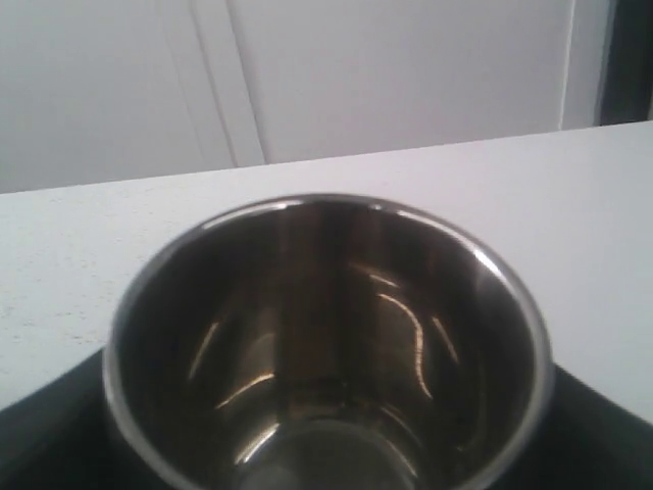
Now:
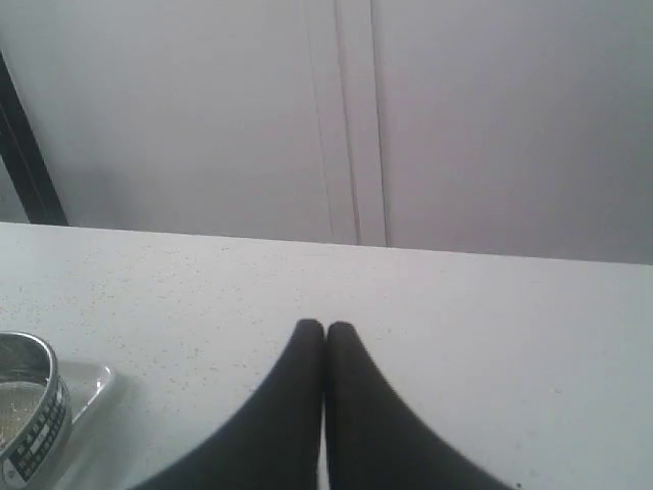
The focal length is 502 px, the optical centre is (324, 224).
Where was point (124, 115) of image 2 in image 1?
out of view
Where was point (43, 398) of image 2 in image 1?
out of view
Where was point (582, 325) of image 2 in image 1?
[446, 206]
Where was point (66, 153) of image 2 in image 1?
out of view
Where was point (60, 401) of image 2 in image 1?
out of view
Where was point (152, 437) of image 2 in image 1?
out of view
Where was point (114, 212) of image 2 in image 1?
out of view
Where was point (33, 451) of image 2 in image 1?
out of view
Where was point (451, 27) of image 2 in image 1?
out of view
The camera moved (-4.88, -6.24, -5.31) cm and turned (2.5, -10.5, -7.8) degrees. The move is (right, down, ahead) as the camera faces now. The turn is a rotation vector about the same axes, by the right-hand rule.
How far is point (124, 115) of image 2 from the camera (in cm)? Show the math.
Same point in image 1: out of view, so can't triangulate
Depth ≈ 104.6 cm
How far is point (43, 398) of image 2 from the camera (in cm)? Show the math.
Same point in image 1: out of view, so can't triangulate
Depth ≈ 33.8 cm
